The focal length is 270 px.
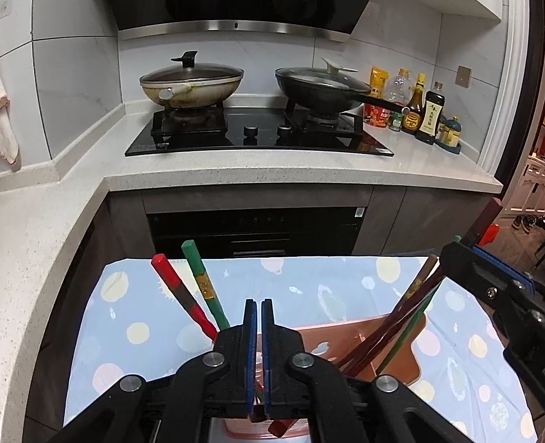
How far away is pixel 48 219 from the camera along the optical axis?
381mm

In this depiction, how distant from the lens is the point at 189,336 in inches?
12.29

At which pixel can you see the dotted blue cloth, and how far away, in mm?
[136,302], 338 mm

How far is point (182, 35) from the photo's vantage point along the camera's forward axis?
0.82 metres

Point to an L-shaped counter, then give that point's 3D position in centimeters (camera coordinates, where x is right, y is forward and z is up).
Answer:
(39,232), at (-42.0, 35.1, -1.3)

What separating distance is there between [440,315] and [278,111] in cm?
88.8

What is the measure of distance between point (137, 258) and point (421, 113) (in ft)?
3.85

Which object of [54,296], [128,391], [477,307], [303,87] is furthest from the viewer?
[303,87]

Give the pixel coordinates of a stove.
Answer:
[258, 131]

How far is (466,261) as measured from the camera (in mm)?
106

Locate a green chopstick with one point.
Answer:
(203,289)

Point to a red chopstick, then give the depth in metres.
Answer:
(182, 296), 0.142 metres

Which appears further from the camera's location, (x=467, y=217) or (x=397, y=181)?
(x=467, y=217)

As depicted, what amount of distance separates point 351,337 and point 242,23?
1.02 meters

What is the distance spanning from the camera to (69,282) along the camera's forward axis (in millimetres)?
344

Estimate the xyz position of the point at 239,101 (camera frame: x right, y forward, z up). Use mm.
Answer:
(-128, 1012, 488)

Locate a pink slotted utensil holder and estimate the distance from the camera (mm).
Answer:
[346, 339], 210 mm

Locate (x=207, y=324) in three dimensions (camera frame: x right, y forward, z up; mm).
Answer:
(-40, 157, -65)

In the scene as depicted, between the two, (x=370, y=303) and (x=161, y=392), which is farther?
(x=370, y=303)

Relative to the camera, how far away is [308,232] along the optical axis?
0.75 meters

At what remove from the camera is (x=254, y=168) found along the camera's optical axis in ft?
1.92

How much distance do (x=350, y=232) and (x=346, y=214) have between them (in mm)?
75

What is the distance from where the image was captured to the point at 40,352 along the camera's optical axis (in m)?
0.23
